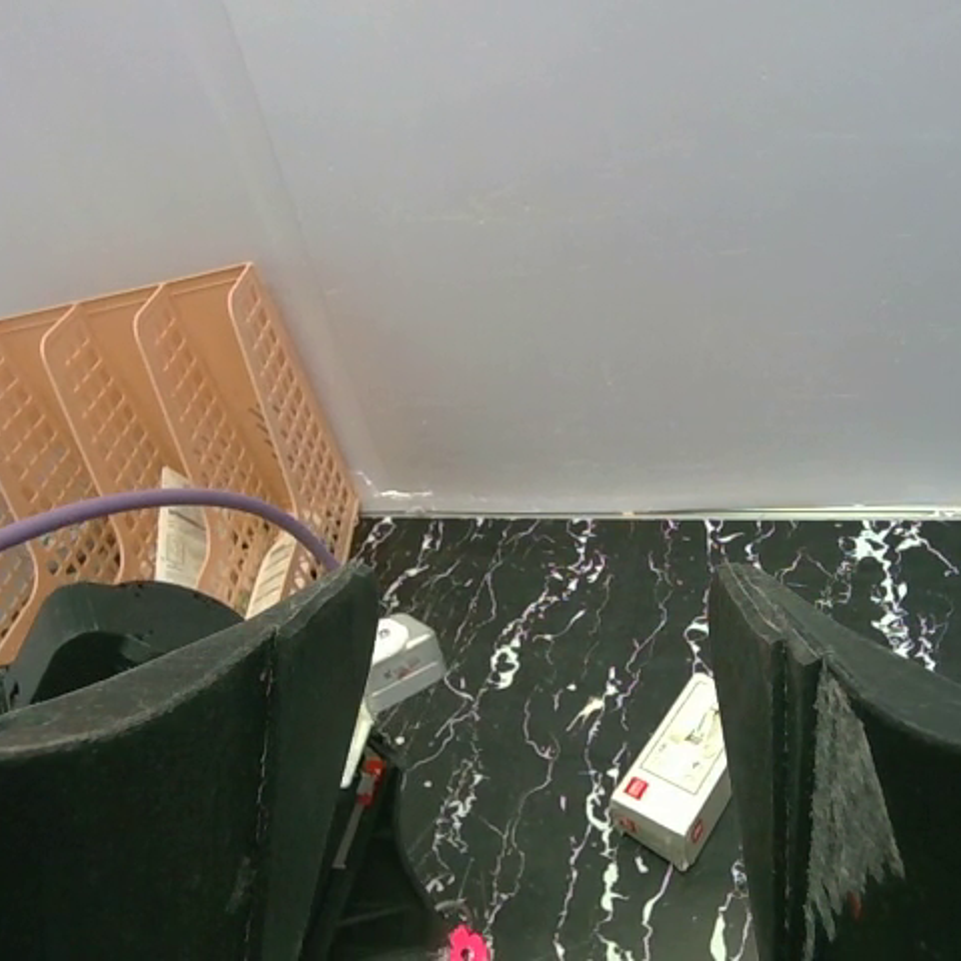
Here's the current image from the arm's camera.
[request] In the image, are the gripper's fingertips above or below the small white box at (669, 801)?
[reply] In the image, the gripper's fingertips are above the small white box at (669, 801).
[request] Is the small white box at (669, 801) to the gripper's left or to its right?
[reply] Right, as far as I can tell.
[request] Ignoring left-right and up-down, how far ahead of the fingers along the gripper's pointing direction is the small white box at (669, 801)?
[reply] Roughly 0.074m.
